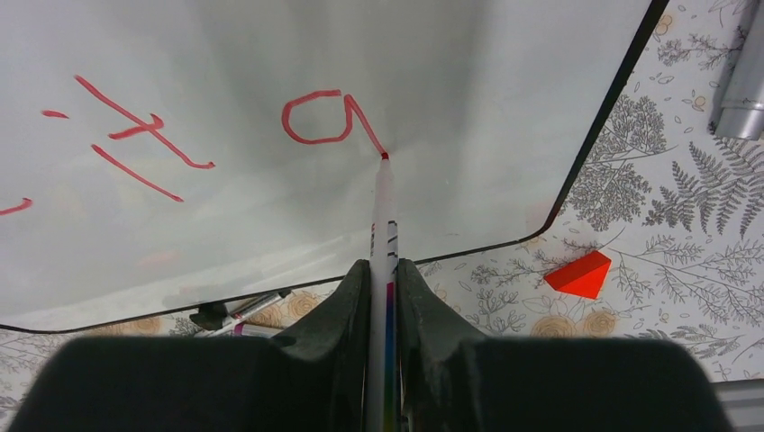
[INFO] width of the wooden block @ x=577, y=279: 4.0 centimeters
[INFO] sensor-to-whiteboard @ x=150, y=89 distance: 13.3 centimeters
[INFO] the wooden block @ x=577, y=279 distance from lens: 30.2 centimeters
